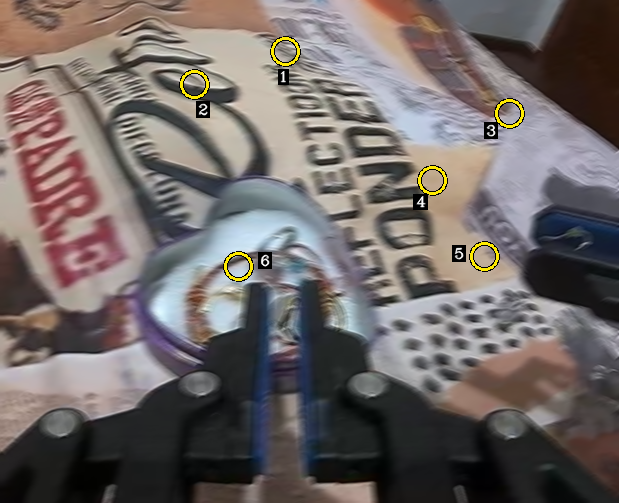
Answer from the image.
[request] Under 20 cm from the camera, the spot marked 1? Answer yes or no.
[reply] No.
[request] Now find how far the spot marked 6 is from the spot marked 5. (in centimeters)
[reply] 17.5 cm.
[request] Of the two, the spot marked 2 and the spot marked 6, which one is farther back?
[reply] The spot marked 2.
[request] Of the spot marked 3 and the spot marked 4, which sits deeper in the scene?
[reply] The spot marked 3.
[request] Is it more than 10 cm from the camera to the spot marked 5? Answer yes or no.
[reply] Yes.
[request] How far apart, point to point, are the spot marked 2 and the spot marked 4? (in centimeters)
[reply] 17.1 cm.
